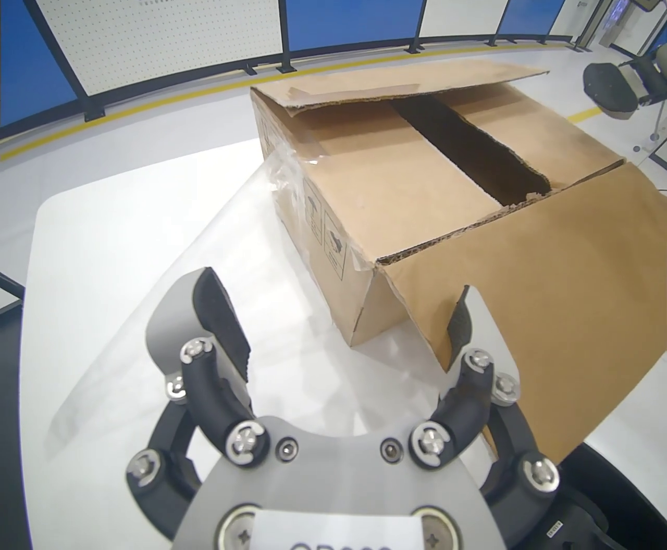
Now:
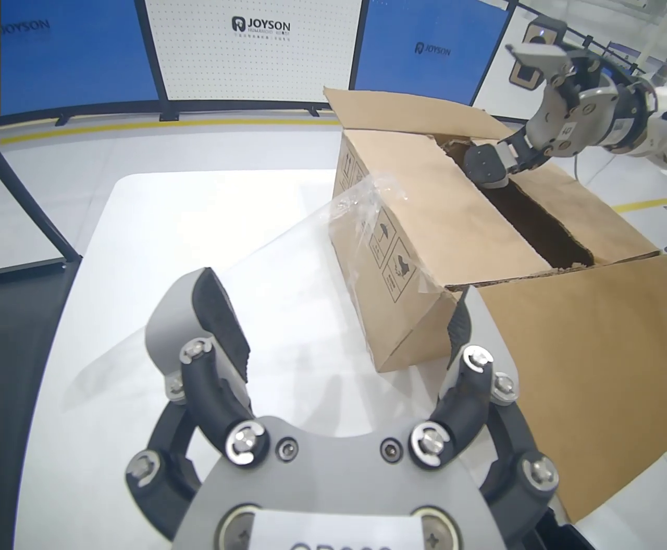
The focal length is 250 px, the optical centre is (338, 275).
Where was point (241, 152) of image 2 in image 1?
[182, 135]
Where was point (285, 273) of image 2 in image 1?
[238, 266]
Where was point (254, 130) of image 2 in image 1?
[190, 107]
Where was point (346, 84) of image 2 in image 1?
[278, 30]
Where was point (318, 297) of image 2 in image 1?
[278, 283]
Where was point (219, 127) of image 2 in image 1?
[151, 113]
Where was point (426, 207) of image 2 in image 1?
[352, 168]
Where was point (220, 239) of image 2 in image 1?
[161, 245]
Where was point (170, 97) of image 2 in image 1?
[89, 92]
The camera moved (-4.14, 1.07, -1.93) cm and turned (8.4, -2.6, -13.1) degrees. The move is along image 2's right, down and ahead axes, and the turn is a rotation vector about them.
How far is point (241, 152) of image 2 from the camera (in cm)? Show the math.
Same point in image 1: (182, 135)
Lens distortion: too large to triangulate
Depth: about 169.7 cm
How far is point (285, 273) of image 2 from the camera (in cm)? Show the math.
Same point in image 1: (238, 266)
Lens distortion: small
Corrected for the turn = (238, 266) rotated by (-8.4, 2.6, 13.1) degrees = (251, 281)
Shift in x = 251 - 285 = -34 px
Pixels from centre = 251 - 338 = -87 px
Depth = (focal length * move right - pixels from centre * move ahead) / shift = (250 * (-4.14) - (-87) * (-1.93)) / (-34) = (-1035 - 167.91) / (-34) = -1202.91 / (-34) = 35.4 cm
